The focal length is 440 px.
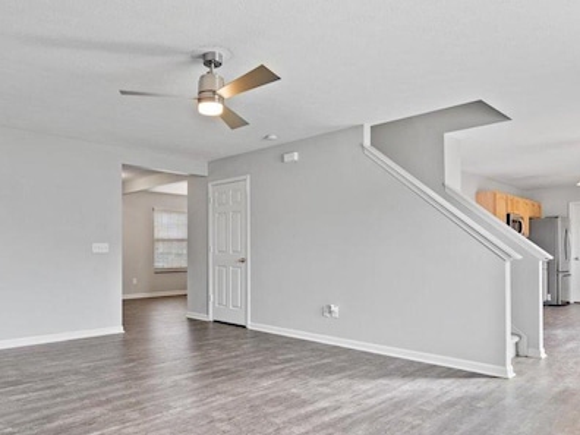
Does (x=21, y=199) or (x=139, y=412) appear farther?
(x=21, y=199)

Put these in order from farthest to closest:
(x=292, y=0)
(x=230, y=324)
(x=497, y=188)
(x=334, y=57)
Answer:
(x=497, y=188) > (x=230, y=324) > (x=334, y=57) > (x=292, y=0)

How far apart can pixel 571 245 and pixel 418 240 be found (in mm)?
7013

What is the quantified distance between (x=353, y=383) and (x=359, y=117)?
8.86ft

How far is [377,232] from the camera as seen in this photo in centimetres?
505

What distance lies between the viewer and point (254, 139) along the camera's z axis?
18.6 ft

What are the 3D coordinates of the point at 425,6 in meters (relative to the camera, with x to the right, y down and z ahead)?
(0.76, -1.20, 2.74)

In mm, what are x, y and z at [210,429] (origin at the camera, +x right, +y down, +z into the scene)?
(-511, 1351, 2700)

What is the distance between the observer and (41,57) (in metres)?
3.08

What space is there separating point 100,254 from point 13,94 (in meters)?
2.36

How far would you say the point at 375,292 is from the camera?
5015 millimetres

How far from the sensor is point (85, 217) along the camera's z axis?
5407 mm

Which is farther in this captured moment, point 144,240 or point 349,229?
point 144,240

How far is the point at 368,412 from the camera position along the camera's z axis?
3.14 m

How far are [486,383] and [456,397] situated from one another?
569 millimetres

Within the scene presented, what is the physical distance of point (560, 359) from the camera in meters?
4.94

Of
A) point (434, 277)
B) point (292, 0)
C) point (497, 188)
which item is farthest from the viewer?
point (497, 188)

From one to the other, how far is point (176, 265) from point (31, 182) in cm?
592

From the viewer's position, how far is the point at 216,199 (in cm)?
682

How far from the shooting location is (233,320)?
21.1ft

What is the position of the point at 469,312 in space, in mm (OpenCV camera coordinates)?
(1674, 915, 4410)

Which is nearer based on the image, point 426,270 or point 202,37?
point 202,37

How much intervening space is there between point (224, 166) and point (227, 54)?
3.62 m
